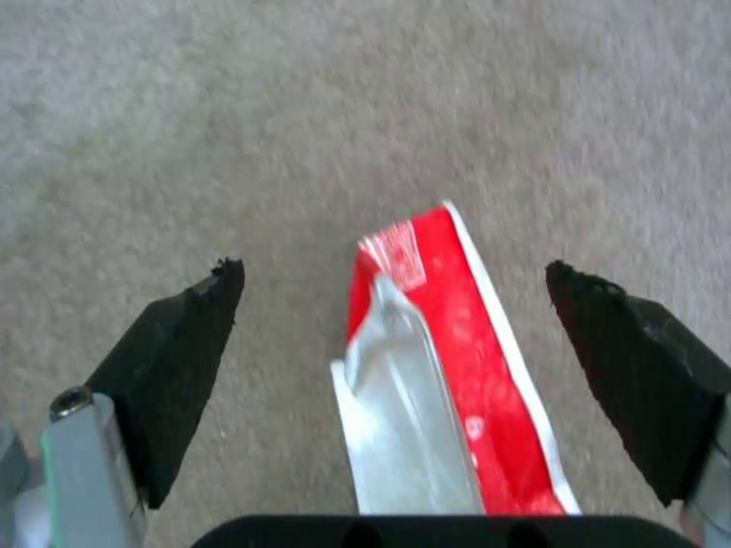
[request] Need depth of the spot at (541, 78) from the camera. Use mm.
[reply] About 232 mm.
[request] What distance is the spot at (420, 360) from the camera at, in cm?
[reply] Maybe 14.0 cm.
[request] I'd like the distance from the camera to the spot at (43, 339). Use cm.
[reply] About 17.5 cm from the camera.
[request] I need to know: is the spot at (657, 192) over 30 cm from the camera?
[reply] nope
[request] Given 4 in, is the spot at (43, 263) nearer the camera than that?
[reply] nope
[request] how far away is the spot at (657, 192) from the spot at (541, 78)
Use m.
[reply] Close to 0.084 m.
